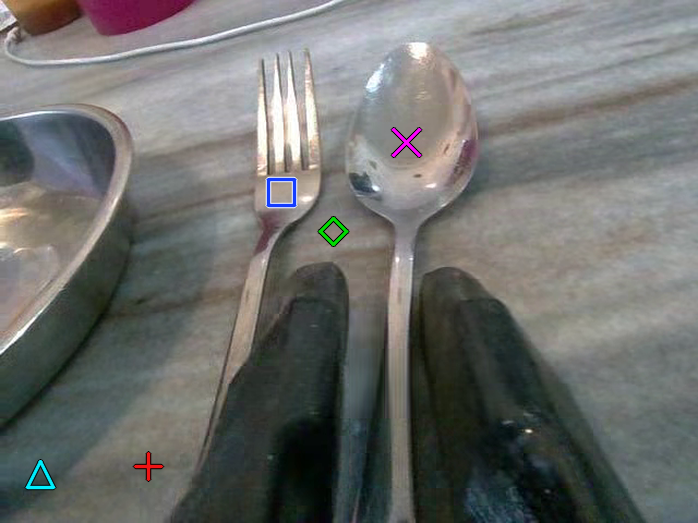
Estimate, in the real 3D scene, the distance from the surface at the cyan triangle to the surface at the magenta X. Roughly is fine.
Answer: 0.12 meters.
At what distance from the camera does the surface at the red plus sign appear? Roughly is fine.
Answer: 0.09 meters.
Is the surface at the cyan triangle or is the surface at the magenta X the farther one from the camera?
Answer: The surface at the magenta X.
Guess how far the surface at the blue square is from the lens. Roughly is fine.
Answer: 0.13 meters.
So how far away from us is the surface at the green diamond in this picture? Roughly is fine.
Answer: 0.12 meters.
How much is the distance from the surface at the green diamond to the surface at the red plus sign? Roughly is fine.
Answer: 0.07 meters.
